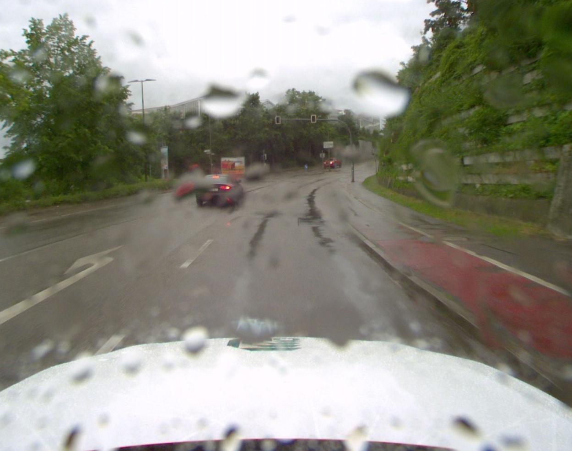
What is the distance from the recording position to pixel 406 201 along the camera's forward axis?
718 inches

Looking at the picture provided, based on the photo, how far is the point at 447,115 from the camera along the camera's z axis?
1763cm

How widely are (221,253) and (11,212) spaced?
11.3m

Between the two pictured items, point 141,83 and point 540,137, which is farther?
point 141,83

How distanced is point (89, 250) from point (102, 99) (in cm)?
1613

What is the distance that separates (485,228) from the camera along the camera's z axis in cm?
1049

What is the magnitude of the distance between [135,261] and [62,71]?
15.6 metres

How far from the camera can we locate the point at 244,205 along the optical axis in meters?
19.6

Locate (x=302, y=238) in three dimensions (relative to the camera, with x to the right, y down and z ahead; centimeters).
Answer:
(33, 25, 1032)

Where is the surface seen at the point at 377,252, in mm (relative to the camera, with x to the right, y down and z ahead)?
(1560, 439, 7972)

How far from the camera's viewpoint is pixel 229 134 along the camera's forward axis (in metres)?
65.8

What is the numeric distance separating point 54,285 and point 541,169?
33.7 feet

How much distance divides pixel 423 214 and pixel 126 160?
20595 mm

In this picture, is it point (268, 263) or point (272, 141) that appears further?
point (272, 141)

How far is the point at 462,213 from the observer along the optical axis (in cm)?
1315

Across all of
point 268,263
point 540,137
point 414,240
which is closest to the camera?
point 268,263

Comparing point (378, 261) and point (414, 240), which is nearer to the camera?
point (378, 261)

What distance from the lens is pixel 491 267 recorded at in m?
6.54

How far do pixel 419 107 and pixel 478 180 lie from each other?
890 cm

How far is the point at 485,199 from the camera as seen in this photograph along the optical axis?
12.5 metres

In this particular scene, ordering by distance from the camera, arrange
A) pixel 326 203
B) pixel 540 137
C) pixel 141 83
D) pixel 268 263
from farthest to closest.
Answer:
pixel 141 83, pixel 326 203, pixel 540 137, pixel 268 263

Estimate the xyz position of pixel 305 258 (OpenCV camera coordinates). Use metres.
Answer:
(0.31, 0.54, 7.93)

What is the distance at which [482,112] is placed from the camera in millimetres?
13543
